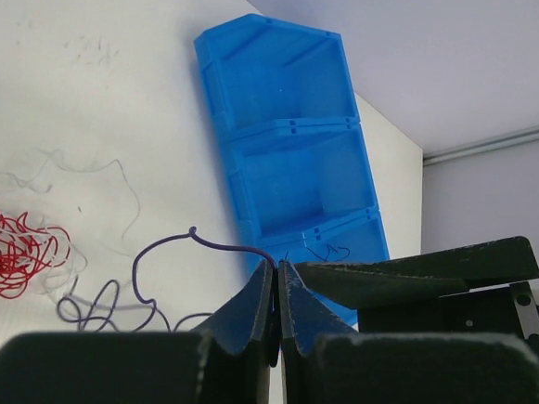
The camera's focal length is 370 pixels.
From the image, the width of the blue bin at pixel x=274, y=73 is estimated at 15 centimetres.
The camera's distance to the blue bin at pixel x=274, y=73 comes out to 64 centimetres.
